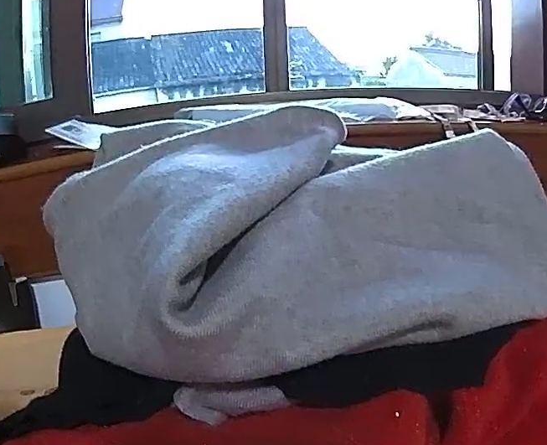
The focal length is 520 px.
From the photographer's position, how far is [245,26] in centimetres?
213.2

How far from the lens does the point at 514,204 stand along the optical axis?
32.6 cm

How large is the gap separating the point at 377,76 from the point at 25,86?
1888mm

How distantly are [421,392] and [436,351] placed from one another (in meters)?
0.023

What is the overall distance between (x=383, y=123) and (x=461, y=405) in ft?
1.064

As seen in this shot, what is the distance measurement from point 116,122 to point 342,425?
0.446m

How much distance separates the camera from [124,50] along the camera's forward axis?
6.952 feet

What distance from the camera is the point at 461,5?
217.3 cm

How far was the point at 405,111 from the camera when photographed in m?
0.520

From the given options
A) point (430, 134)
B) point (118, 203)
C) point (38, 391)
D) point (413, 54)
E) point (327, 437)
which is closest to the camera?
point (327, 437)

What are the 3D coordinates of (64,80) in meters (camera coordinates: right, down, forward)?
(-0.252, -0.175, 0.565)

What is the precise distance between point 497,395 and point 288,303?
0.125 metres

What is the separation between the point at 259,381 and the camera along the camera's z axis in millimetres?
249

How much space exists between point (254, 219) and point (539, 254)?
194mm

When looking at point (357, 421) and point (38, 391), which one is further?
point (38, 391)

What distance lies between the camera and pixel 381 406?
234 mm

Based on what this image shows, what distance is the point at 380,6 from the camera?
2.160 meters

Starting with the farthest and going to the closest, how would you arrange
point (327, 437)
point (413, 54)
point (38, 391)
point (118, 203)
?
point (413, 54) > point (38, 391) > point (118, 203) > point (327, 437)

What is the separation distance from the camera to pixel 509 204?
0.324 metres

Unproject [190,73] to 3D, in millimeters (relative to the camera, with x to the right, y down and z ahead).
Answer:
(-372, -651, 2162)

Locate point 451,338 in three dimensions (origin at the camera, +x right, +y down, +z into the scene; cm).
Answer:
(9.1, 5.9, 24.7)

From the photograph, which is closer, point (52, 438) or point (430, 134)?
point (52, 438)

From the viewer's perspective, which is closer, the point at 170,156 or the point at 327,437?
the point at 327,437
